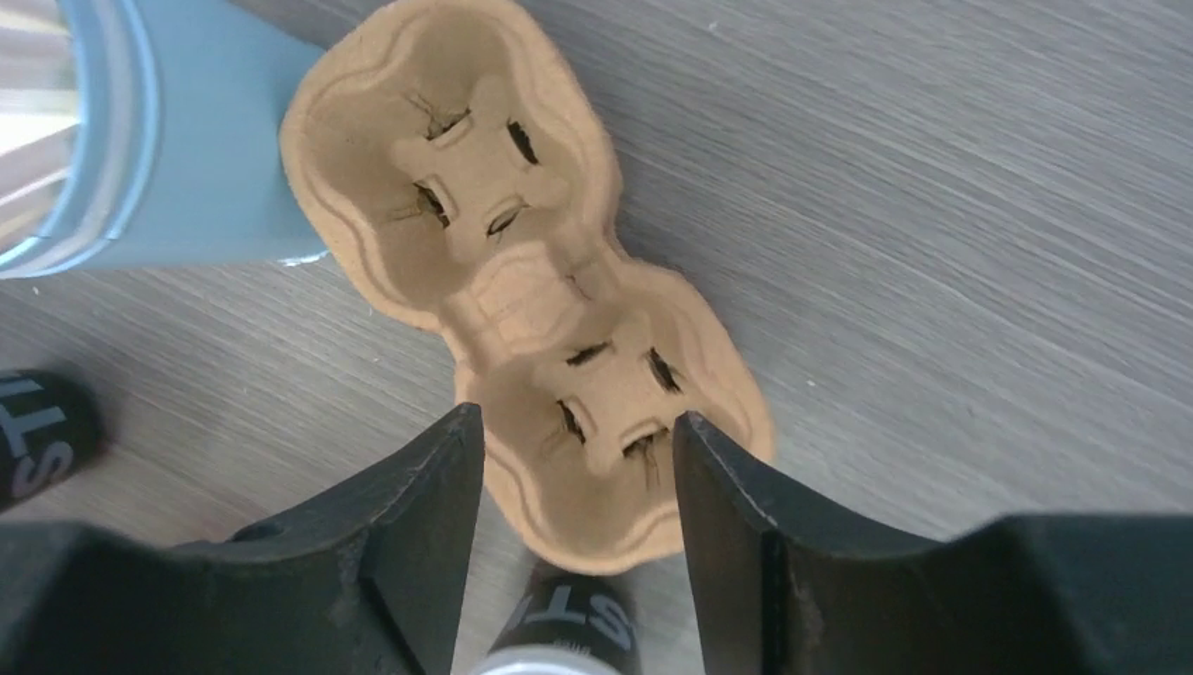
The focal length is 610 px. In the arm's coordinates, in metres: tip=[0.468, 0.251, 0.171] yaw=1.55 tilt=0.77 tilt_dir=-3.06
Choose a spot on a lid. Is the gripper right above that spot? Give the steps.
Lid: pixel (38, 92)
Spot straight below the gripper: (607, 360)
Offset right in the picture ≈ -0.115 m
Offset up in the picture ≈ 0.075 m
Picture right, in the arm's axes = (cos(yaw), sin(yaw)) = (cos(1.55), sin(1.55)) = (0.021, 1.000)
Picture up, in the arm's axes = (-sin(yaw), cos(yaw)) = (-1.000, 0.021)
Move = offset right · picture right + offset up · picture up = -0.115 · (0.021, 1.000) + 0.075 · (-1.000, 0.021) = (-0.077, -0.113) m
Target = tip + move = (0.468, 0.251) + (-0.077, -0.113) = (0.391, 0.138) m
Distance to move = √((-0.077)² + (-0.113)²) = 0.137 m
Lined up (within 0.02 m)? 0.137 ≥ 0.02, so no
